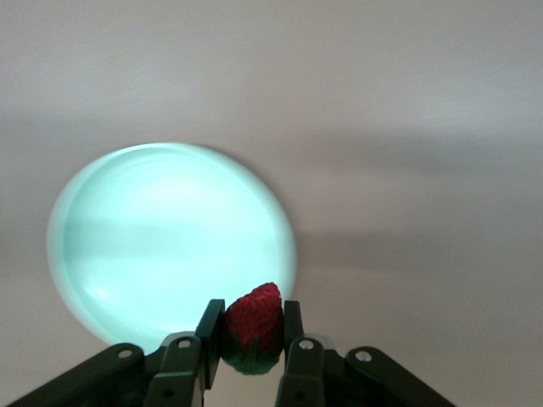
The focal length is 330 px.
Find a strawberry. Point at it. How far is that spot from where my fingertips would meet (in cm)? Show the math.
Where the fingertips would meet: pixel (253, 331), depth ≈ 16.4 cm
Strawberry: pixel (253, 320), depth ≈ 13.7 cm
Ahead = object depth - fingertip depth = 13.7 - 16.4 = -2.7 cm
Right of the fingertips ≈ 0.2 cm
Down from the fingertips ≈ -1.5 cm
Total distance = √(ahead² + right² + down²) = √((-2.7)² + 0.2² + (-1.5)²) = 3.1 cm
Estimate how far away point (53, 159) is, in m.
0.277
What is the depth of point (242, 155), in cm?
27.5
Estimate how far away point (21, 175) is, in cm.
28.1
